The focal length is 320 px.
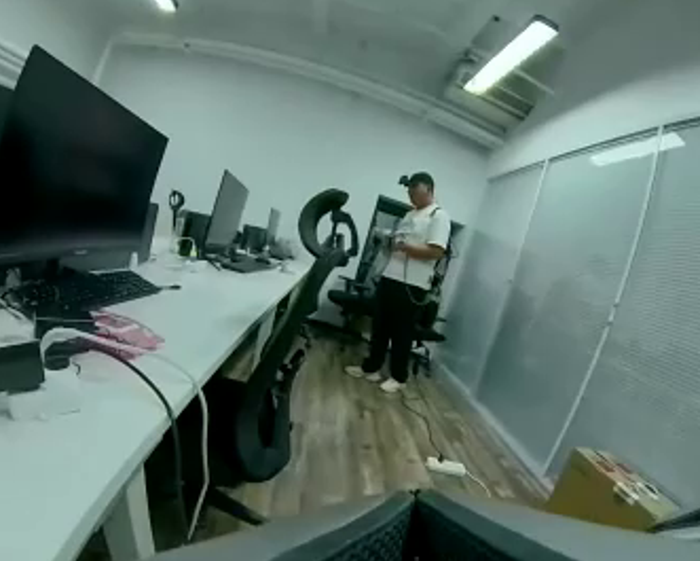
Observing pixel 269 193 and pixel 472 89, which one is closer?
pixel 472 89

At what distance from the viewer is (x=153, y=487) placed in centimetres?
89.0

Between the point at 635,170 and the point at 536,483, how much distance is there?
83.45 inches

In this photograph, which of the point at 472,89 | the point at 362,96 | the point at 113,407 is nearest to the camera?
the point at 113,407

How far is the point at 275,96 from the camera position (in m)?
3.489

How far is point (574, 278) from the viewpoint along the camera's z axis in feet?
6.137

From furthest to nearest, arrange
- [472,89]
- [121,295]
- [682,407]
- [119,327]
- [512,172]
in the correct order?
[512,172] > [472,89] > [682,407] > [121,295] > [119,327]

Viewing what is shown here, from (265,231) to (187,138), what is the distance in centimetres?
141.5

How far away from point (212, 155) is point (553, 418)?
156.79 inches

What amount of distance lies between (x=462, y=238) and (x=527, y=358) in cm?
223.0

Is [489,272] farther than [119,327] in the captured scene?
Yes

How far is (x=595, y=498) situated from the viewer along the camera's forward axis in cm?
91.9

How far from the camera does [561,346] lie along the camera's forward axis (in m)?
1.789

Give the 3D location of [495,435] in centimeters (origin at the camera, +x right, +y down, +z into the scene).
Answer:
(110.7, 117.4, 208.8)

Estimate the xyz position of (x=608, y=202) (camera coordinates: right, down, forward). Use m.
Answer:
(1.678, -0.600, 1.733)

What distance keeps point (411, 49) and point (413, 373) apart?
3.559 meters

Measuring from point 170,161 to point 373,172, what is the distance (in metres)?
2.234

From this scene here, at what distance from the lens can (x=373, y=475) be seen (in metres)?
1.400

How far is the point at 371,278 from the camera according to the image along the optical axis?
12.502 ft

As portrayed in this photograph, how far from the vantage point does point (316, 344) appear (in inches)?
129.96

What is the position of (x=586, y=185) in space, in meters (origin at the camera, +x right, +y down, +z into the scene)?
(1.701, -0.781, 1.980)

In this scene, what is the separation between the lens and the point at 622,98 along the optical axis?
1747 millimetres

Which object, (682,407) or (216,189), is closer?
(682,407)
